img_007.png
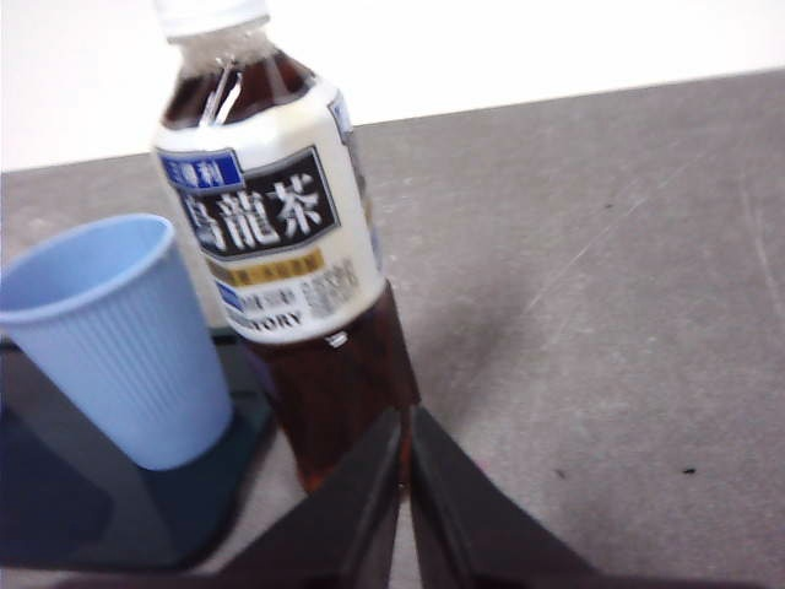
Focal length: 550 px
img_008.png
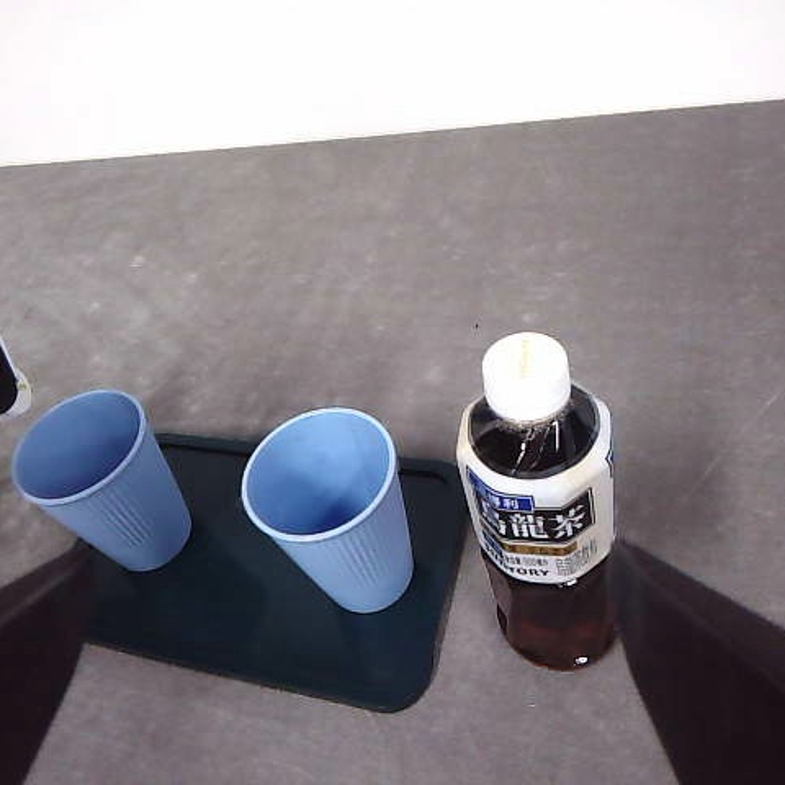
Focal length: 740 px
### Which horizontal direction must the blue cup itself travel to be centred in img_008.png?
right

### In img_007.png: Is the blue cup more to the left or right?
left

